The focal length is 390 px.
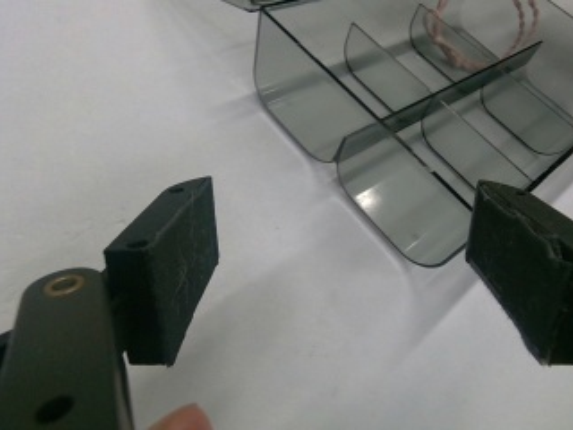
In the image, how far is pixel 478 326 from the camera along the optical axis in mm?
149

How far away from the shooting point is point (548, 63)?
0.775 feet

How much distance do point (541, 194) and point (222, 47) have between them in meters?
0.19

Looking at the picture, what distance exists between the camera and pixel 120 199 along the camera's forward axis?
151 millimetres

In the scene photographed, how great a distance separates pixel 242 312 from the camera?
13.6cm

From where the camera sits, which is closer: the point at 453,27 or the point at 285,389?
the point at 285,389

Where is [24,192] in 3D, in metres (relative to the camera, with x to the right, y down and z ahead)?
(-0.093, -0.008, 0.146)

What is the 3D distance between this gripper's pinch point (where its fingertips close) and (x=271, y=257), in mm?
51

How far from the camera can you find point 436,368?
0.14 metres

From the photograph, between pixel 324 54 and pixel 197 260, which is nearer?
pixel 197 260

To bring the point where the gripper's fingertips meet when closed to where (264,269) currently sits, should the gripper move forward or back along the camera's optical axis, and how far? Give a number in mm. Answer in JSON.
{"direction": "forward", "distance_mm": 39}

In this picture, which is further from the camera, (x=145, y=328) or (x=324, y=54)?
(x=324, y=54)

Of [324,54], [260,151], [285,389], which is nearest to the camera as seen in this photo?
[285,389]

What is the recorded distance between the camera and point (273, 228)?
0.16 metres

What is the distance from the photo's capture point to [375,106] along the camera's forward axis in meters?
0.20

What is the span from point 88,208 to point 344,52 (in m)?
0.15

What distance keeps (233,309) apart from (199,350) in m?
0.02

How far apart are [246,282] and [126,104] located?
0.10 metres

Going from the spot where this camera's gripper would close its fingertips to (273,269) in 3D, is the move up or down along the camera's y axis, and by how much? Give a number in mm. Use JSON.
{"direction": "down", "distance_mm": 25}

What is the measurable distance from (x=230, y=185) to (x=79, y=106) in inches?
2.86

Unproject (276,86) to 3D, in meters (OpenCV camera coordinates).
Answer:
(-0.004, -0.057, 0.173)

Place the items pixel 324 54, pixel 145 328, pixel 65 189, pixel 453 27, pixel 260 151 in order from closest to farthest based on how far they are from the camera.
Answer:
1. pixel 145 328
2. pixel 65 189
3. pixel 260 151
4. pixel 324 54
5. pixel 453 27

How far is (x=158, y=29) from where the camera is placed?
208mm

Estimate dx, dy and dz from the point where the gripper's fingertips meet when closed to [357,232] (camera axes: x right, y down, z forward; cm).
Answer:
(1.6, 1.2, 5.6)

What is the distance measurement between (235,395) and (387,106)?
0.16 meters

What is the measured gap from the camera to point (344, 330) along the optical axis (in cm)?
13.9

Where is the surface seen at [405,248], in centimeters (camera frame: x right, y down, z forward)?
(5.1, 1.4, 16.1)
